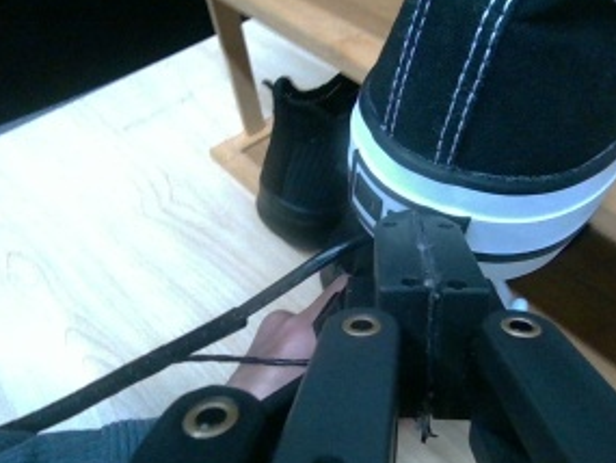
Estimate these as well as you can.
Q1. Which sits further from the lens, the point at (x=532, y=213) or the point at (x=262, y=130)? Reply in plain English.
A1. The farther one is the point at (x=262, y=130).

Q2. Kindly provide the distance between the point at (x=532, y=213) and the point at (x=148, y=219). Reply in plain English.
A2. Somewhere around 342 millimetres.

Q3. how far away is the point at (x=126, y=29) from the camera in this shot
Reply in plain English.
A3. Its depth is about 585 millimetres.

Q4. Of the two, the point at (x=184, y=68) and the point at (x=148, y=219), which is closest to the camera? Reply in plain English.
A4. Should be the point at (x=148, y=219).

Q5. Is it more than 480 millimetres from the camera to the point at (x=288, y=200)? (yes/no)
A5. No

